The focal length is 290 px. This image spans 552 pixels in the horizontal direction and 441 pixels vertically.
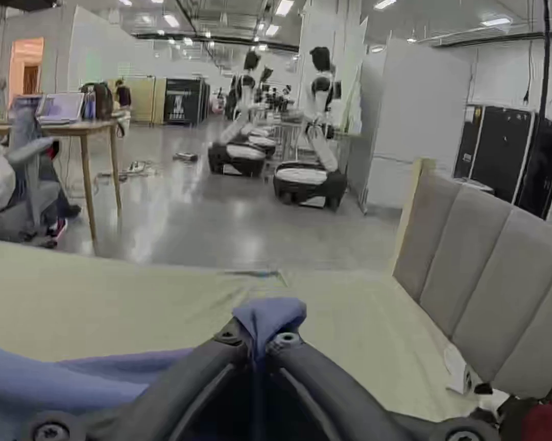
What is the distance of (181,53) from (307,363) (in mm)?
7366

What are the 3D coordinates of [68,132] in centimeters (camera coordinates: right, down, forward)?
(-116.4, -46.9, 130.5)

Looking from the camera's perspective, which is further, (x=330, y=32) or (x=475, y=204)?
(x=330, y=32)

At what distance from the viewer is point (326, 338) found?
0.599m

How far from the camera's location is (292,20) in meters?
5.658

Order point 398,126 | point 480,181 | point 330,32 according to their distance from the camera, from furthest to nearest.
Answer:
point 330,32 → point 480,181 → point 398,126

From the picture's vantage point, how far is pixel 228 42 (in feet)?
19.144

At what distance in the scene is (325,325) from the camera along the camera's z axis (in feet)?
2.088

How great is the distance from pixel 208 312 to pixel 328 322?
27.3cm

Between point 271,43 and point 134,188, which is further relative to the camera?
point 271,43

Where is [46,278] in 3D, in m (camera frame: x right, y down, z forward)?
(-0.583, 0.163, 0.584)

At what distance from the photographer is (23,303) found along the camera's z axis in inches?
18.99

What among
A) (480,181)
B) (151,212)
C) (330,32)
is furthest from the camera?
(330,32)

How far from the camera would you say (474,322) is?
1.733 ft

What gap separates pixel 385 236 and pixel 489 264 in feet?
6.437

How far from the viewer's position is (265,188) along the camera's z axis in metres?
3.187

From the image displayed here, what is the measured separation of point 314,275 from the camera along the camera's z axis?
829 mm

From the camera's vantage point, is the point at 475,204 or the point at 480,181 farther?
the point at 480,181

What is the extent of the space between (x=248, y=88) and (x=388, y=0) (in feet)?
14.797

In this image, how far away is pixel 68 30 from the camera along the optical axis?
4.034 metres

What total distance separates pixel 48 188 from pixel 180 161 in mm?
2849

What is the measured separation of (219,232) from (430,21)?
6783mm

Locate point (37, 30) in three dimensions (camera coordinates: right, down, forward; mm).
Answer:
(-5125, -3950, 3851)
